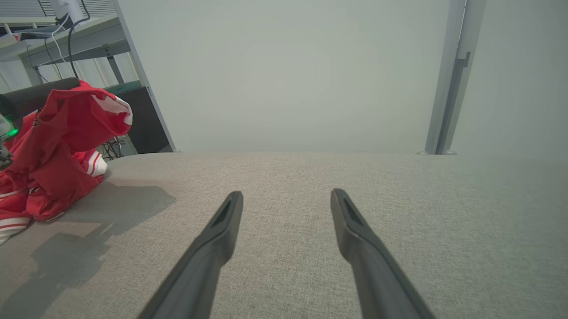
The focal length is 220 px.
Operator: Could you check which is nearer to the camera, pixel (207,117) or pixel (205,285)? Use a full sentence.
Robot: Between pixel (207,117) and pixel (205,285), the one closer to the camera is pixel (205,285).
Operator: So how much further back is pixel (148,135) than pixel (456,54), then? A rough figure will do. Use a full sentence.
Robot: Along the viewing axis, pixel (148,135) lies beyond pixel (456,54) by 109 centimeters.
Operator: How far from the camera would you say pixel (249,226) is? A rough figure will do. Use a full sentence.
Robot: The z-distance from the camera to pixel (249,226) is 26 centimeters.
